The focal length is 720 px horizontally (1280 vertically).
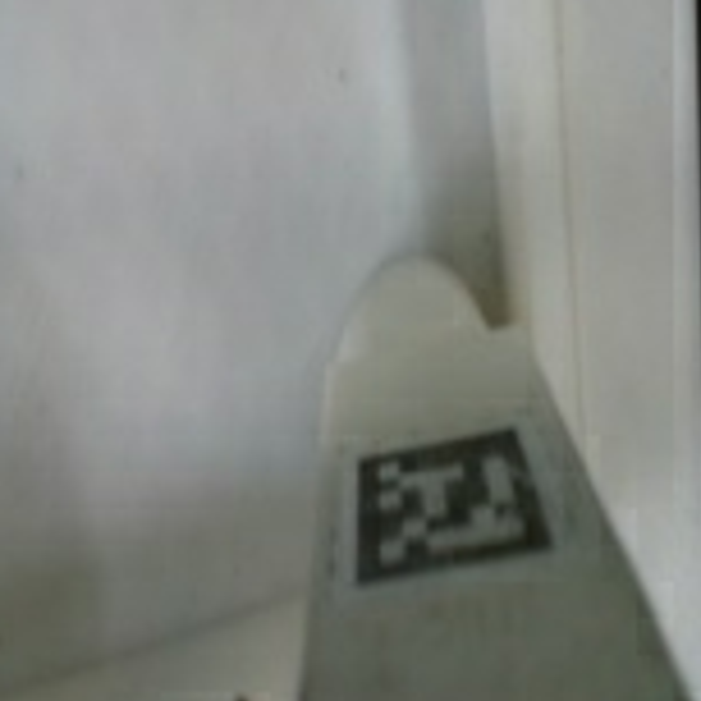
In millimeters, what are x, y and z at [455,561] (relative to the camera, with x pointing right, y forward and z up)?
(11, 77, -13)

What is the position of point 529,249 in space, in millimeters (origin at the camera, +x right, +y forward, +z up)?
(28, 114, 9)

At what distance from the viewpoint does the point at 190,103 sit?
13.6cm

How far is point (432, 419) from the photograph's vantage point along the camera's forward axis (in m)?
0.098

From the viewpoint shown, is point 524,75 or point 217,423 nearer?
point 524,75

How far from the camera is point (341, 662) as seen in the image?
0.070 metres

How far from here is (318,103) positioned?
13.6 centimetres

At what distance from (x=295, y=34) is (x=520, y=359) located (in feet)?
0.186

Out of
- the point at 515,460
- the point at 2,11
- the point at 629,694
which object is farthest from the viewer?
the point at 2,11

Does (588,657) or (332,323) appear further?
(332,323)

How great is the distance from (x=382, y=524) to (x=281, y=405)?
6.4 centimetres

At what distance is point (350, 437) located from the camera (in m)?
0.098

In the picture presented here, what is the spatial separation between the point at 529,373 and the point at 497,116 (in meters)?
0.040

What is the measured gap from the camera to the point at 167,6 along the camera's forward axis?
13.4 cm

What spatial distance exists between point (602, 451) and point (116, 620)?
99mm

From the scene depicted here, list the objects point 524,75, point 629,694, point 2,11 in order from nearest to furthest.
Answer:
point 629,694 < point 524,75 < point 2,11

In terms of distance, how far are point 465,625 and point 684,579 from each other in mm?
71

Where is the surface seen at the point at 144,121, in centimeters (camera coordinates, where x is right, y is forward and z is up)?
(-3.8, 13.7, 2.4)

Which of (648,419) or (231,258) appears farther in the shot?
(231,258)

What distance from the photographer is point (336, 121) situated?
0.137 meters

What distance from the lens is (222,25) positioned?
13.4 cm

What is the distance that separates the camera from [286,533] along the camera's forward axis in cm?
14.9
